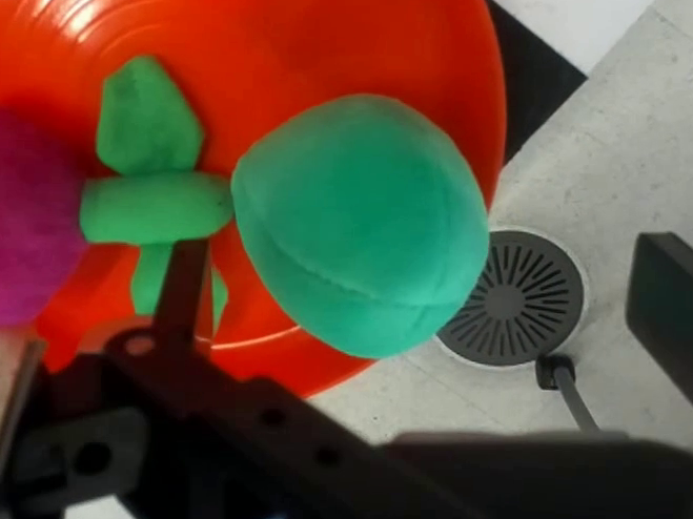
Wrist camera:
Query: Let's figure out how wide the green plushie at (353, 185) is. No need to be exact.
Result: 0.06m
Query: camera to the green plushie at (353, 185) distance pls
No need to be exact.
Result: 0.18m
